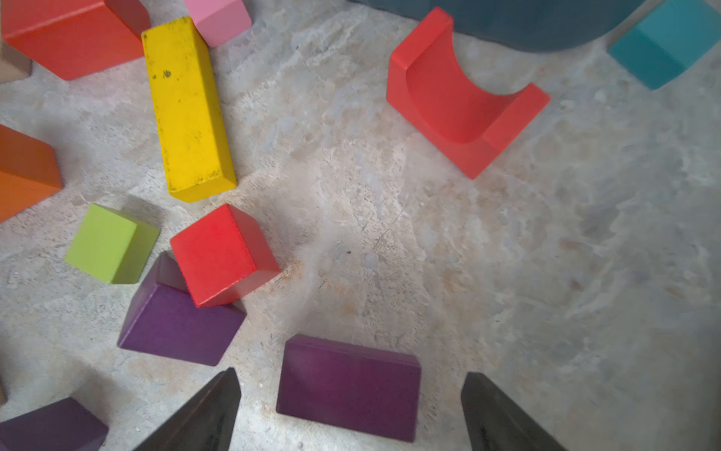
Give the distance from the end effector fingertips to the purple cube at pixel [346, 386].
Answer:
The gap between the jaw tips and the purple cube at pixel [346, 386] is about 0.8 cm.
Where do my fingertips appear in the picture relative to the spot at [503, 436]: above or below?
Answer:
In the picture, the fingertips are above the spot at [503, 436].
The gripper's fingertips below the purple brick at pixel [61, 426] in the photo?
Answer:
No.
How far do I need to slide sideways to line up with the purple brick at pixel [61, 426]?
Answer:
The left/right gap between the gripper fingers and the purple brick at pixel [61, 426] measures 13.8 cm to the left.
